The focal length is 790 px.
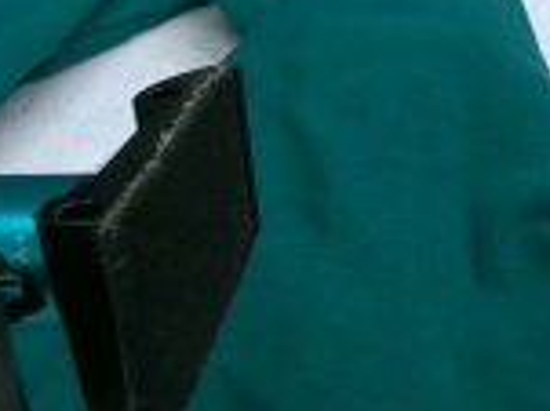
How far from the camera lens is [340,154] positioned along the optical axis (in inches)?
6.44

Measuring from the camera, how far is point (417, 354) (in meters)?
0.136

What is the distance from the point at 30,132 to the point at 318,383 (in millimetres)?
95

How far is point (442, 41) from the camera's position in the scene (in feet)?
0.595

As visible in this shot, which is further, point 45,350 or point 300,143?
point 300,143

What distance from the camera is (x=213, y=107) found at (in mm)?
95

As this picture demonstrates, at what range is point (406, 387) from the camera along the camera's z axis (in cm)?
13.3

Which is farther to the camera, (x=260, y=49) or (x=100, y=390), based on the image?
(x=260, y=49)

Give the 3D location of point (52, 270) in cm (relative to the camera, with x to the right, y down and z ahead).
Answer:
(-1.9, 0.6, 7.7)

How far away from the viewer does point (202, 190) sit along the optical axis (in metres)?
0.092

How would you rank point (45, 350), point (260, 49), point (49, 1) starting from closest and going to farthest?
point (45, 350), point (260, 49), point (49, 1)

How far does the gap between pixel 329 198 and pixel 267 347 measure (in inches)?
1.28

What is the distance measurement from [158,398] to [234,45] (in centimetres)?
14.7

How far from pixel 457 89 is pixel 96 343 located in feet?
0.381

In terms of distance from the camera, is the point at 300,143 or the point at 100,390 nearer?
the point at 100,390

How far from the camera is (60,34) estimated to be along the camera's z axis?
0.688 ft

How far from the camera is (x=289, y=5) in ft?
0.660

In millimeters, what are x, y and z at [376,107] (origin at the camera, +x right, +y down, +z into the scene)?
(22, -21, 171)

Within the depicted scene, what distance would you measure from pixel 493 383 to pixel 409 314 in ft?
0.063

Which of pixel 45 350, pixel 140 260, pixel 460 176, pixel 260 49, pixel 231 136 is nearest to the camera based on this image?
pixel 140 260

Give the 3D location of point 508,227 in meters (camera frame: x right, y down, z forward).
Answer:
(0.047, 0.005, 0.154)

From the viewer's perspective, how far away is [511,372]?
0.133 meters

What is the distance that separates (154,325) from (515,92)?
11.6cm
